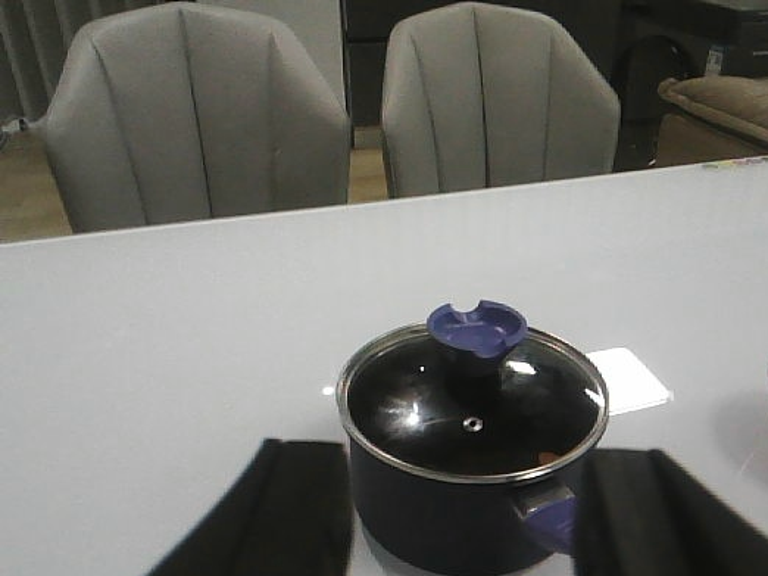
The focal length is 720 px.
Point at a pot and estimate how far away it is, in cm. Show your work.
Pixel: (473, 411)
Endpoints: (458, 312), (501, 573)
Span in pixels = √((501 − 458)² + (573 − 312)²) = 265 px
Physical span ≈ 16.0 cm
Depth = focal length × physical span / span in pixels = 720 × 16.0 / 265 = 43.5 cm
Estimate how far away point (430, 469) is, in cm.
39.6
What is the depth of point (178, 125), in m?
1.24
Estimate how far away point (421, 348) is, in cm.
49.3
